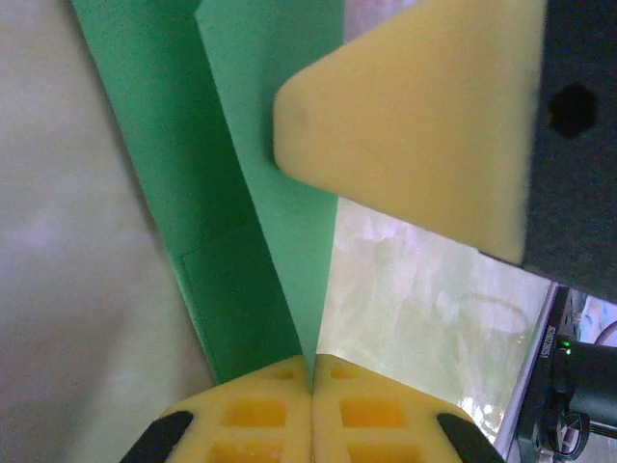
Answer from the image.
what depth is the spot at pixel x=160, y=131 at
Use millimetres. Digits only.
70
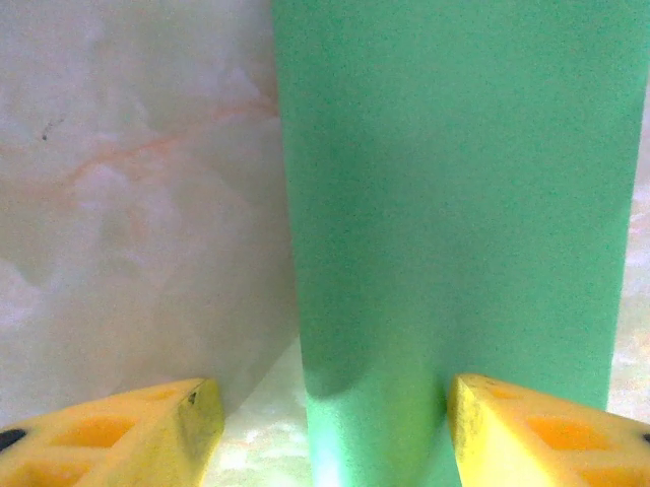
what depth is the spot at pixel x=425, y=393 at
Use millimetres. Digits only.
94
